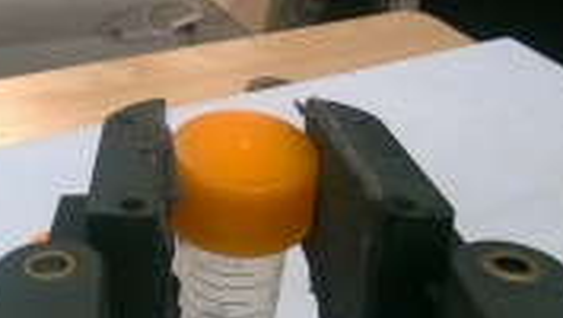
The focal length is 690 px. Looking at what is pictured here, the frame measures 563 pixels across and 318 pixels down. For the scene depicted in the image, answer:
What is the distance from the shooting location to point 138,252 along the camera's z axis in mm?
76

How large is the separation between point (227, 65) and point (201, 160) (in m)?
0.461

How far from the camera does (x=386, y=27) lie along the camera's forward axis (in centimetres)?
67.7

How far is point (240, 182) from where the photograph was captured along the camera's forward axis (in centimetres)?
9.6

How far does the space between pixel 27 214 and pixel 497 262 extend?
306 millimetres

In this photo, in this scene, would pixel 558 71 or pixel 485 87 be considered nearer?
pixel 485 87

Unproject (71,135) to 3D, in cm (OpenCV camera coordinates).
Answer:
(-12.7, -1.4, 40.2)

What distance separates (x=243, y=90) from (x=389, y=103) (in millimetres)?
107

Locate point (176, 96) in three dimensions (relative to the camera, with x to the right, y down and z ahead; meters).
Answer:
(-0.078, -0.045, 0.499)

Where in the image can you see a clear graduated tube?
[224, 306]

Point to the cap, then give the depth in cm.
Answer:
(246, 182), 9.6 cm

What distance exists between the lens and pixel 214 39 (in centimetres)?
199.5

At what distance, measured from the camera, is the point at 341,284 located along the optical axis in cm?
9.2

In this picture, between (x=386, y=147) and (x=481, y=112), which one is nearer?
(x=386, y=147)

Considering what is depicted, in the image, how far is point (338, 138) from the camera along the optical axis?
9.9 cm

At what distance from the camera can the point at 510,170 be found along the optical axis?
1.581 feet

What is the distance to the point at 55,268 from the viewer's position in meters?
0.071

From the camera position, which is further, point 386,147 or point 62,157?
point 62,157

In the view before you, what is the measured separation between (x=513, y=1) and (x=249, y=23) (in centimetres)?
86.1
